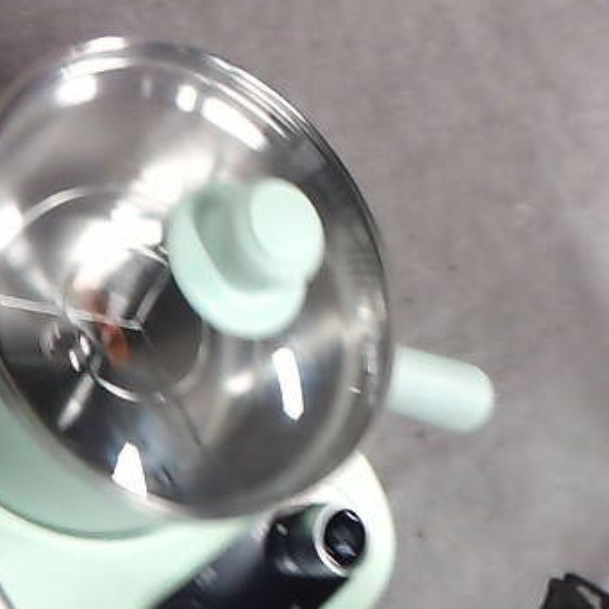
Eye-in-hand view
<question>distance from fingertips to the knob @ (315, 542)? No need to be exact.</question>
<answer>Approximately 23 centimetres</answer>
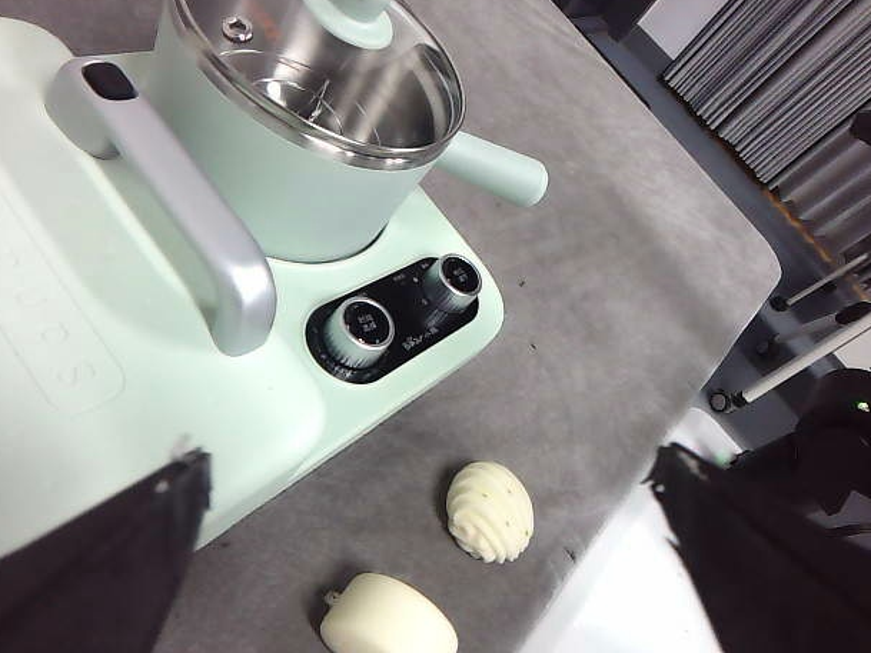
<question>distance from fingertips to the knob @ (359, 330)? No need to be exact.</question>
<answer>Approximately 21 centimetres</answer>
